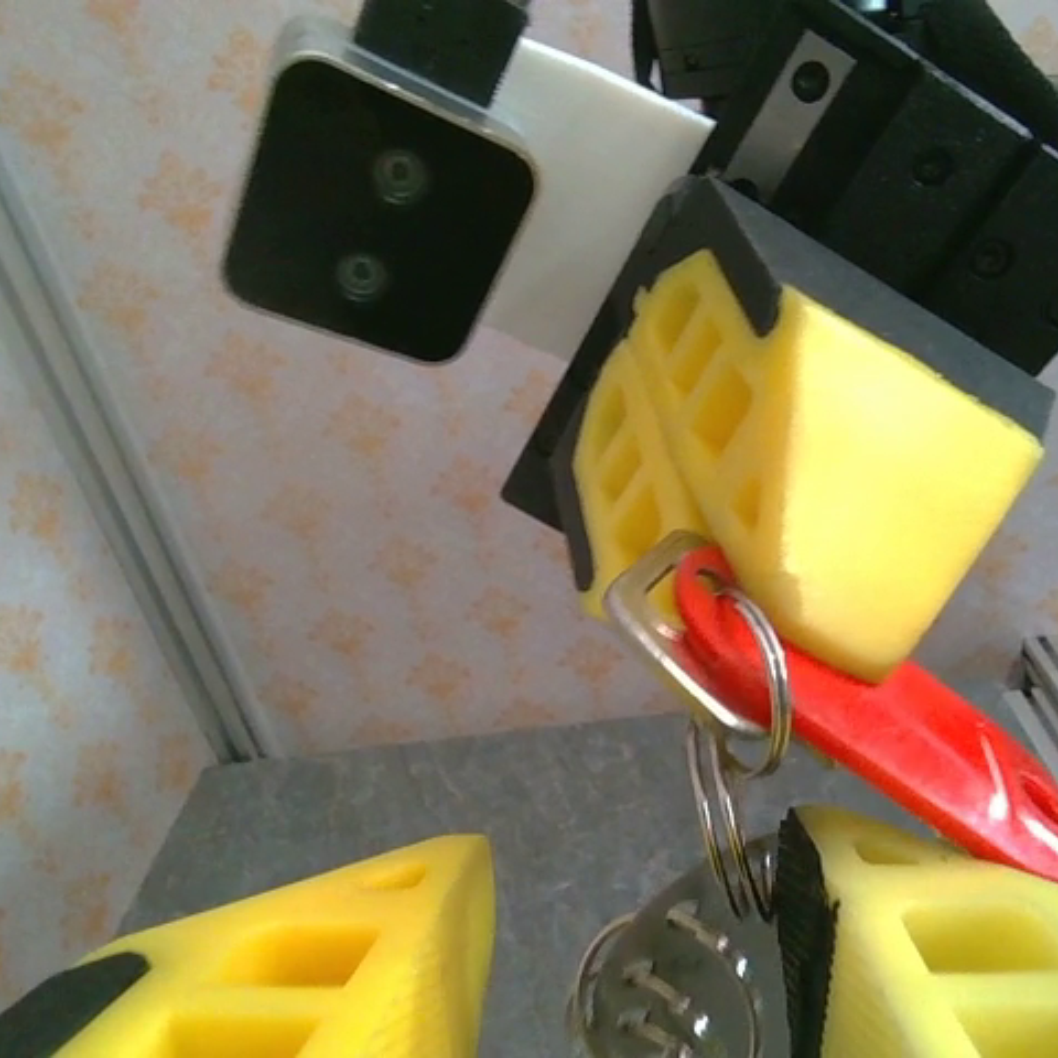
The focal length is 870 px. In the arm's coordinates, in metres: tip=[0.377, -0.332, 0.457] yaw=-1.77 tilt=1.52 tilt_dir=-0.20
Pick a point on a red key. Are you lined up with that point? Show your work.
Red key: at (902, 726)
Spot straight below the gripper: (637, 851)
Offset right in the image ≈ 0.028 m
Offset up in the image ≈ -0.002 m
Image right, in the arm's axes = (cos(yaw), sin(yaw)) = (cos(-1.77), sin(-1.77)) = (-0.198, -0.980)
Image up, in the arm's axes = (-sin(yaw), cos(yaw)) = (0.980, -0.198)
Move = offset right * image right + offset up * image up = 0.028 * (-0.198, -0.980) + (-0.002) * (0.980, -0.198) = (-0.008, -0.027) m
Target = tip + move = (0.377, -0.332) + (-0.008, -0.027) = (0.369, -0.359) m
Length of the move = sqrt((-0.008)^2 + (-0.027)^2) = 0.028 m
Lined up (within 0.02 m)? 0.028 >= 0.02, so no
